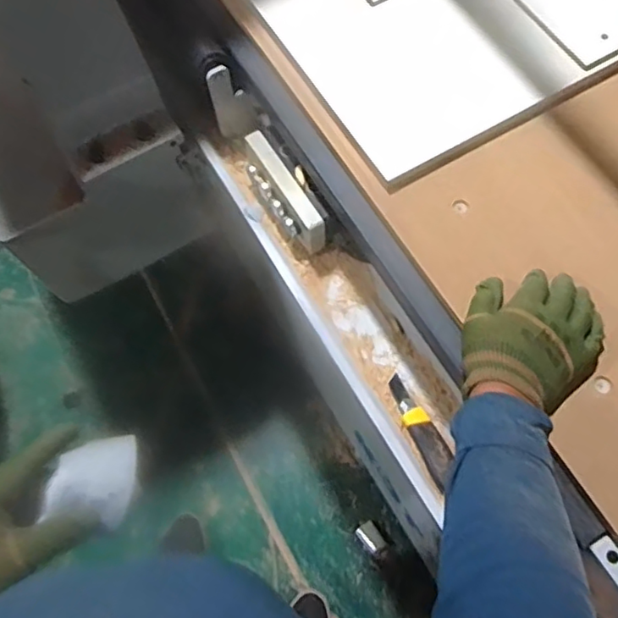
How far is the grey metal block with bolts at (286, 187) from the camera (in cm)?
80.9
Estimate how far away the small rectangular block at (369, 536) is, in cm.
140.1
